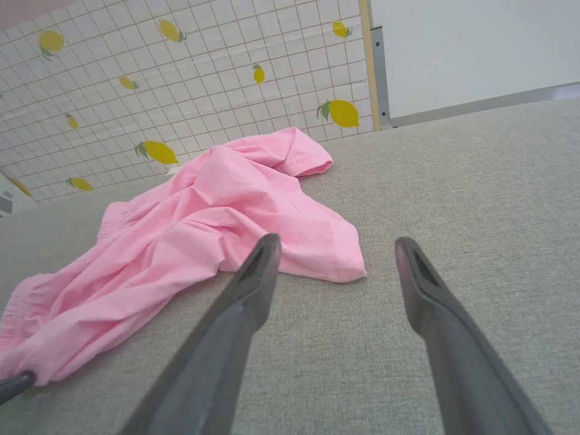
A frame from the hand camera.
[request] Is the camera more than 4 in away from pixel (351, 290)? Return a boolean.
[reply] true
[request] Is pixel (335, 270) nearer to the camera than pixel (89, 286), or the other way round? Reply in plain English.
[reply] pixel (335, 270)
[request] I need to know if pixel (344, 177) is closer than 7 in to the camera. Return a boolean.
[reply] false
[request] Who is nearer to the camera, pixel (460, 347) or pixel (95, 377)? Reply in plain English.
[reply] Pixel (460, 347) is nearer.
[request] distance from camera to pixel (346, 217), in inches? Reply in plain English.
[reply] Looks like 10.1 in.
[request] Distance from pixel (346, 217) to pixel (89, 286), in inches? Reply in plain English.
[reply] About 8.1 in apart.
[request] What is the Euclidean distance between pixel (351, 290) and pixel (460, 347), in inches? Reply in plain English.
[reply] Estimated: 5.5 in.
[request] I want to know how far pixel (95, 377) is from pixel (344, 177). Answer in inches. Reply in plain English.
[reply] The distance is about 10.1 in.
